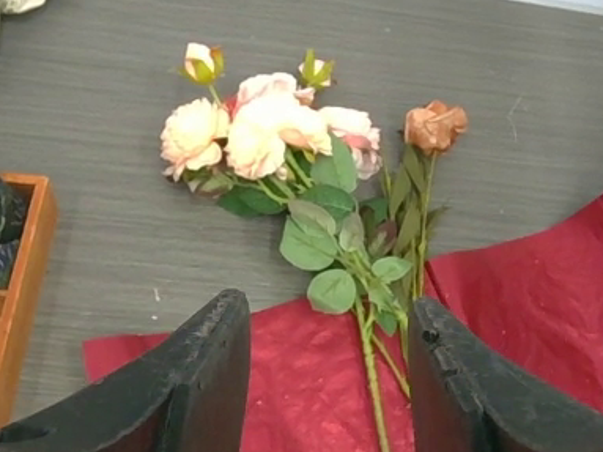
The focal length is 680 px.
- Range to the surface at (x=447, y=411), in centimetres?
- 9.0 cm.
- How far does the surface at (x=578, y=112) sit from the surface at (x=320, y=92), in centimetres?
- 25.5 cm.
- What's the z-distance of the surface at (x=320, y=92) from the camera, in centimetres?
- 61.0 cm.
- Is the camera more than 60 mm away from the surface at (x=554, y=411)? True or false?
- True.
